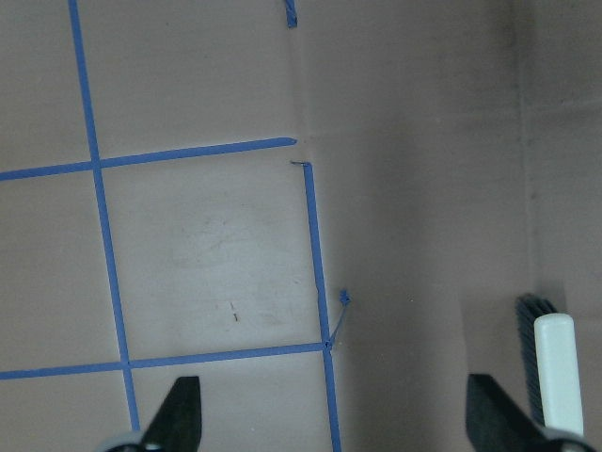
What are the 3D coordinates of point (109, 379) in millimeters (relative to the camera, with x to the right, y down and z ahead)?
(-234, 182, 525)

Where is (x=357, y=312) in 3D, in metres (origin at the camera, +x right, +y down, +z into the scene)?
(0.063, 0.097, 0.505)

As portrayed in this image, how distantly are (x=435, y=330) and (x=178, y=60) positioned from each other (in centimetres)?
42.3

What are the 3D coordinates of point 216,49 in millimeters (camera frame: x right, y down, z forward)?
(-96, -199, 486)

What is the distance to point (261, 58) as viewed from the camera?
484 mm

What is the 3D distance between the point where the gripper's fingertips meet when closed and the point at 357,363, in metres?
0.368

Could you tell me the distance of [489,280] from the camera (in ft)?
1.624

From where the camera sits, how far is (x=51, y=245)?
1.686 ft

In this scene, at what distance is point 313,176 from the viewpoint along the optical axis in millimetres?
494

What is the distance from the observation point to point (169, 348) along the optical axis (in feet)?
1.703

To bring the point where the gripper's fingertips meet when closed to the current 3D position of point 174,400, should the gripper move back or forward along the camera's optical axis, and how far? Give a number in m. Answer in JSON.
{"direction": "back", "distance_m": 0.035}

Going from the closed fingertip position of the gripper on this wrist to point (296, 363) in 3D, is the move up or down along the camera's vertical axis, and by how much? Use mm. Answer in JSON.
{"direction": "down", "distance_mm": 103}

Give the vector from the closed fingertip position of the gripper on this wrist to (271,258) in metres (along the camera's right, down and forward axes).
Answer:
(-0.049, -0.022, 0.344)

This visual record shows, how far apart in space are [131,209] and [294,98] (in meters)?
0.227

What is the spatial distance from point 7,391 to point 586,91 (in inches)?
29.84

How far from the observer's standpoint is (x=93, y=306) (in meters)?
0.518

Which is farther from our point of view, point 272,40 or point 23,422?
point 23,422

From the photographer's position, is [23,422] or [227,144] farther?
[23,422]

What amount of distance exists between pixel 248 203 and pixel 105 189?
167mm

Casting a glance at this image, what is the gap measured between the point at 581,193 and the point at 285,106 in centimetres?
34.2

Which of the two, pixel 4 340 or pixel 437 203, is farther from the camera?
pixel 4 340

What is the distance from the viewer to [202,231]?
505mm

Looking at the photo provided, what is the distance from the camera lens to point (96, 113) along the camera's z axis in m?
0.498

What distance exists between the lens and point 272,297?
50.8 cm

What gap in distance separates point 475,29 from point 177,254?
41.5cm
